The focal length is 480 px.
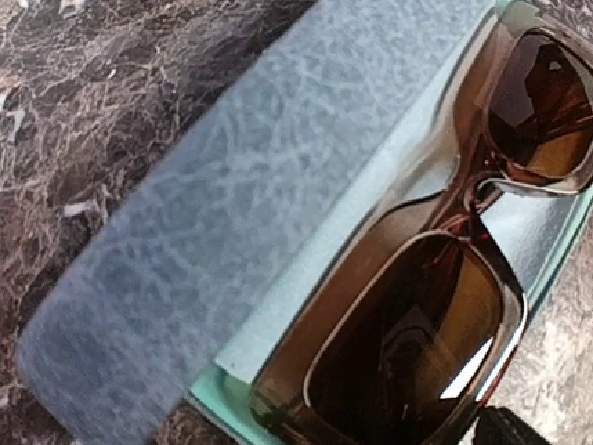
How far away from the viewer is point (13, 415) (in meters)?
0.113

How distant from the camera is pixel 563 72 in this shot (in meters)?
0.112

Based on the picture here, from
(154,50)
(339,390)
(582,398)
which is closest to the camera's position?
(339,390)

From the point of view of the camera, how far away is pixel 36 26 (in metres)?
0.145

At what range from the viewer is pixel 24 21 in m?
0.146

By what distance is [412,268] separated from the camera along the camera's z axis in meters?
0.100

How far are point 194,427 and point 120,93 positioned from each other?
0.102 metres

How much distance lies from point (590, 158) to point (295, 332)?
0.087 metres

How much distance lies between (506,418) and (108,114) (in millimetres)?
135

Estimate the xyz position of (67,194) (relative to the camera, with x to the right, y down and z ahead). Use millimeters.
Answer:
(-69, -8, 131)

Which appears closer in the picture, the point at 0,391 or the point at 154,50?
the point at 0,391

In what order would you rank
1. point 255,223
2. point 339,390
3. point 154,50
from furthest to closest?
point 154,50, point 339,390, point 255,223

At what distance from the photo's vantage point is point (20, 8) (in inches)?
5.81

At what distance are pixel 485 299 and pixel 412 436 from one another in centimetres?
3.4

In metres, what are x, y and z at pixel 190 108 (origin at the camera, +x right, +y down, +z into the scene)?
(-0.033, -0.034, 0.139)

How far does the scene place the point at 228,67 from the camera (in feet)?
0.470

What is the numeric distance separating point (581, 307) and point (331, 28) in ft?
0.411

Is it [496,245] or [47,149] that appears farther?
[47,149]

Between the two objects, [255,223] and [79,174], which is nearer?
[255,223]

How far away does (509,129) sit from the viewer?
107mm

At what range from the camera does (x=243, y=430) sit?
101 mm

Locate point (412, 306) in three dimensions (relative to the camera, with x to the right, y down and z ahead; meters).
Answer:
(0.025, 0.018, 0.099)
